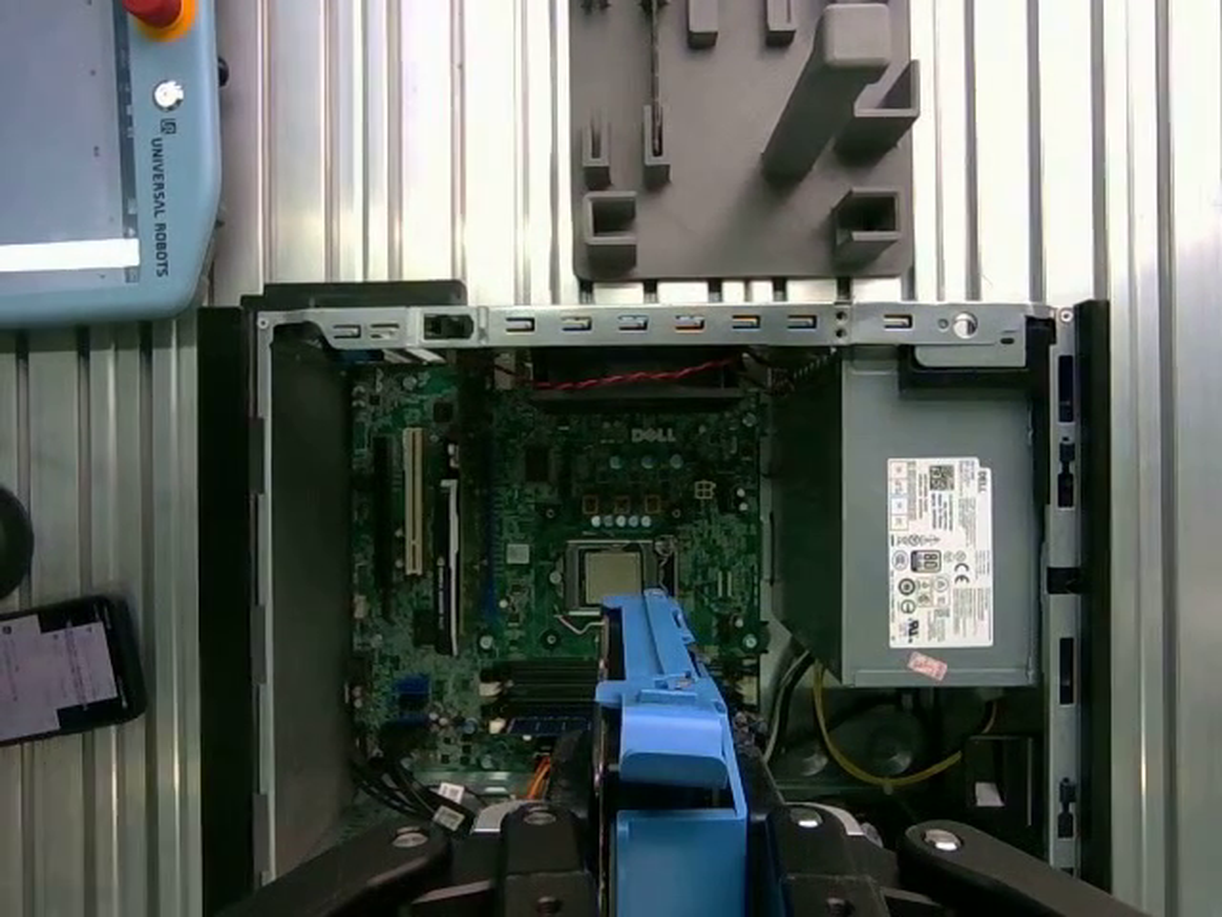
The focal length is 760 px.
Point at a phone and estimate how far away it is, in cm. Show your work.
Location: (69, 654)
Edges: (53, 604), (75, 732)
Apparent size = sqrt((75 - 53)**2 + (732 - 604)**2) = 130 px
Actual size ~ 7.9 cm
Depth = focal length * actual size / apparent size = 760 * 7.9 / 130 = 46.2 cm
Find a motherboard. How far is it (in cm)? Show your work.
Location: (510, 507)
Edges: (354, 573), (761, 575)
Apparent size = sqrt((761 - 354)**2 + (575 - 573)**2) = 407 px
Actual size ~ 24.2 cm
Depth = focal length * actual size / apparent size = 760 * 24.2 / 407 = 45.2 cm
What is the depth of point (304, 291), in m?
0.319
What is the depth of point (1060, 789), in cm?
29.6
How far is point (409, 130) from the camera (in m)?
0.467
